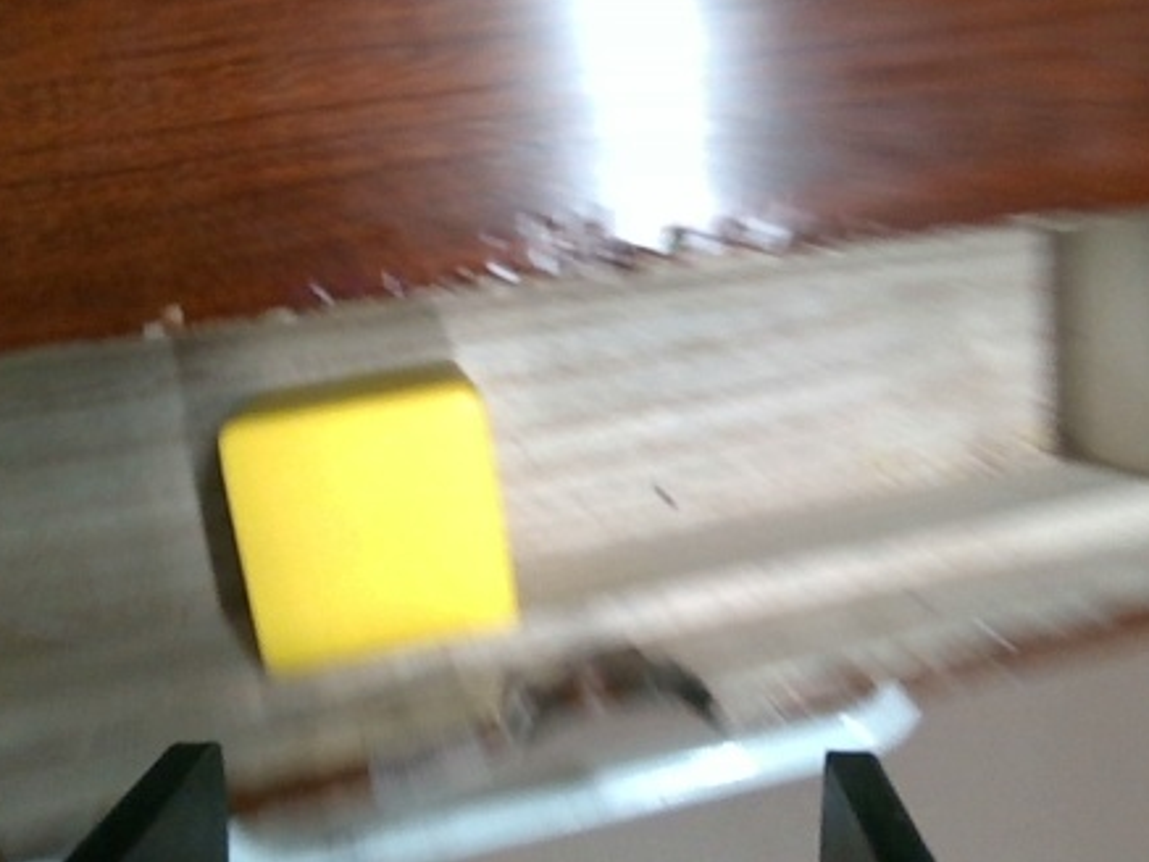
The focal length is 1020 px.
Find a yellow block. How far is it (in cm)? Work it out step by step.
Position in the image: (364, 492)
Edge pixels: (237, 543), (499, 488)
Span in the image = √((499 - 237)² + (543 - 488)²) = 268 px
True span ≈ 5.4 cm
Depth = focal length · true span / span in the image = 1020 · 5.4 / 268 = 20.6 cm
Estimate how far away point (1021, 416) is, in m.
0.276
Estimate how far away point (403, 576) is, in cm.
21.2
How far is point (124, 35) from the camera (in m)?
0.139
